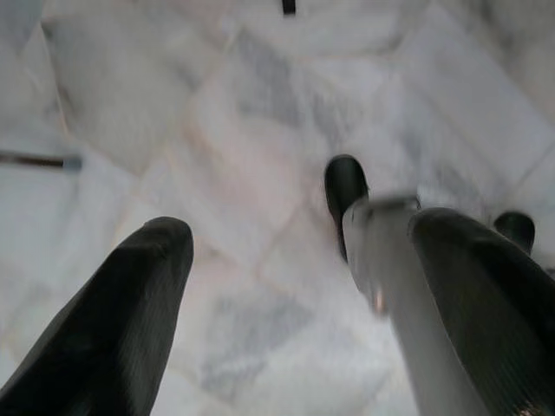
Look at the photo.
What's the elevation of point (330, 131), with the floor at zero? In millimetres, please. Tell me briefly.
Point (330, 131) is 0 millimetres above the floor.
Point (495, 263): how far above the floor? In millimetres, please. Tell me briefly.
Measured up from the floor, point (495, 263) is at 556 millimetres.
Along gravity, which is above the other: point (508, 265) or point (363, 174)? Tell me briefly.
Of point (508, 265) and point (363, 174), point (508, 265) is higher.
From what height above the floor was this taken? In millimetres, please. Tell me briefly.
The lens's height over the floor is 628 millimetres.
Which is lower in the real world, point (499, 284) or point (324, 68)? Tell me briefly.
Of point (499, 284) and point (324, 68), point (324, 68) is lower.
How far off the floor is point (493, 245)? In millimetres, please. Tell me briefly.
Relative to the floor, the height of point (493, 245) is 551 millimetres.
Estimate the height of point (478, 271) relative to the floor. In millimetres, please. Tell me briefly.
Measured up from the floor, point (478, 271) is at 555 millimetres.
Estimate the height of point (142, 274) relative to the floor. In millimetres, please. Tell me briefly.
Relative to the floor, the height of point (142, 274) is 564 millimetres.
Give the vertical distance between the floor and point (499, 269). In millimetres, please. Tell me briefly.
Measured up from the floor, point (499, 269) is at 558 millimetres.
